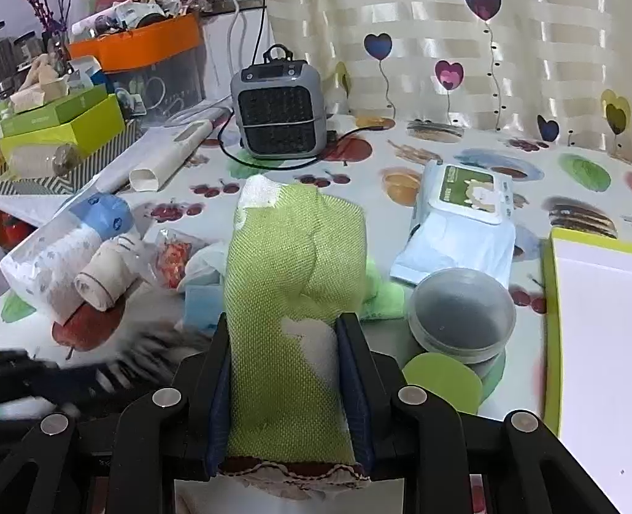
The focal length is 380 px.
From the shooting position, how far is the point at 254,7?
62.8cm

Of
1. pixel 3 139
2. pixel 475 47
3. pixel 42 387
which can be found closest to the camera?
pixel 42 387

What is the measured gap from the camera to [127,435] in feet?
0.21

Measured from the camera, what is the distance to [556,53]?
43.6cm

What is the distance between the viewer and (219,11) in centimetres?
64.9

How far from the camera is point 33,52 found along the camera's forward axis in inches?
30.30

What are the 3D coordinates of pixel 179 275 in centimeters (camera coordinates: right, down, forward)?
(-12.1, 1.8, 32.2)

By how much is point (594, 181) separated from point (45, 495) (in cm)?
58.9

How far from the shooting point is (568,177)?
42.8 cm

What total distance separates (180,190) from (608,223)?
549 mm

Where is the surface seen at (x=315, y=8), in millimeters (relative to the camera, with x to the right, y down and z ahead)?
(7, -412, 535)

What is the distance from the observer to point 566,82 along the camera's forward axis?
1.514 ft

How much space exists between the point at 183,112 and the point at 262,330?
2.507 feet

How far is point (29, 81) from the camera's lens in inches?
26.58

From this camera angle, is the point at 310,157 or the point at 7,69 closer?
the point at 310,157

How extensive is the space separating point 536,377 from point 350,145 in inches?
15.87

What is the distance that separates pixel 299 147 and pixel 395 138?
0.15 metres

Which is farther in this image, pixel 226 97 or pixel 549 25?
pixel 226 97

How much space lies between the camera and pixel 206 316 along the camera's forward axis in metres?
0.25

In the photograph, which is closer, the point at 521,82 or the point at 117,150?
the point at 521,82

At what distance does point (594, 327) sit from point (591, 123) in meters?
0.43

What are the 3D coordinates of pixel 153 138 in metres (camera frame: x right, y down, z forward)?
(-0.311, -0.226, 0.652)

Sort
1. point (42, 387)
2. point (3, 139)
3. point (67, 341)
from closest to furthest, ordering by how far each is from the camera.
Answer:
1. point (42, 387)
2. point (67, 341)
3. point (3, 139)
